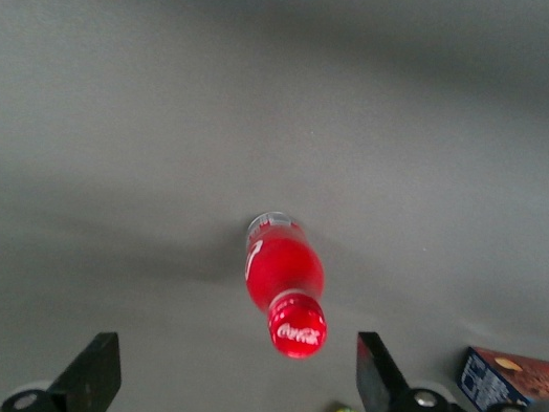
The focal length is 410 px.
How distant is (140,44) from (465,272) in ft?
1.145

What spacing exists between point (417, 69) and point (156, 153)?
9.14 inches

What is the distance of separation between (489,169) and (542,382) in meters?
0.190

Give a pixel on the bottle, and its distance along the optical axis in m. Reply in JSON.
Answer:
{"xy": [287, 282], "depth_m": 0.221}

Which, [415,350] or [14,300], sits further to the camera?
[415,350]

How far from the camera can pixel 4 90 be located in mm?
316

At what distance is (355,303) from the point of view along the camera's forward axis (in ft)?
1.228

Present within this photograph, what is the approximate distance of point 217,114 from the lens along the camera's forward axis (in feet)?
1.096

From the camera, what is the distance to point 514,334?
1.299 ft

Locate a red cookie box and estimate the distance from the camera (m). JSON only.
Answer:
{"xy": [523, 381], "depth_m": 0.353}

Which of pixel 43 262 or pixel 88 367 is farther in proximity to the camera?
pixel 43 262

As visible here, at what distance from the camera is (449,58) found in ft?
1.135

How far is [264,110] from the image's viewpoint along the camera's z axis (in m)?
0.337

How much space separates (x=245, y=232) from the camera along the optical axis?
35.3 cm

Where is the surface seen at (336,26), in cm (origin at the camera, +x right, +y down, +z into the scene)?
(5.1, -14.8, 33.2)

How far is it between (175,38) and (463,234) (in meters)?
0.304

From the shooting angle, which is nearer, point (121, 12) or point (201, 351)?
point (121, 12)

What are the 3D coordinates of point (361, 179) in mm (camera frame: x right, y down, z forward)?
(76, -23, 355)

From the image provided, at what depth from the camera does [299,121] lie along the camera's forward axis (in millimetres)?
341
